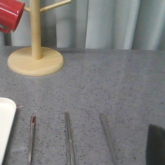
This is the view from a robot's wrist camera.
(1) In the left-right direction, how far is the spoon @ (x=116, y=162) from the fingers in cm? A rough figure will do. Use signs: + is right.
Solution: +7
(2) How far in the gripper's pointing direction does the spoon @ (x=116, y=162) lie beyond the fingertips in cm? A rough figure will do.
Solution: 21
